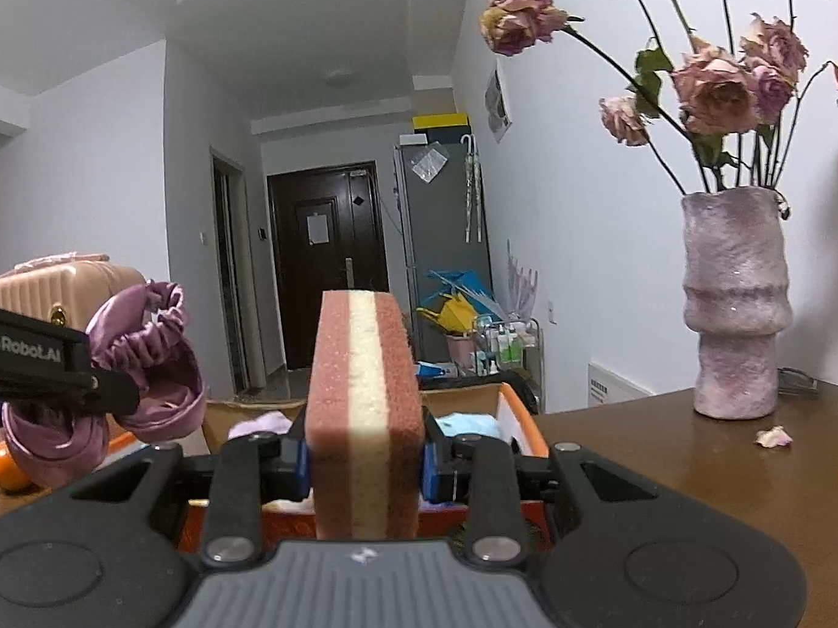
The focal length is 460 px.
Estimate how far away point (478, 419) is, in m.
0.307
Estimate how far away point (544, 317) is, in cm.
182.7
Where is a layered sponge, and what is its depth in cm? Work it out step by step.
Position in the image: (361, 405)
Endpoints: (306, 415), (422, 415)
Span in pixels = 422 - 306 = 116 px
Physical span ~ 2.9 cm
Depth = focal length * physical span / span in pixels = 460 * 2.9 / 116 = 11.5 cm
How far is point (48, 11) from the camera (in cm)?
176.6
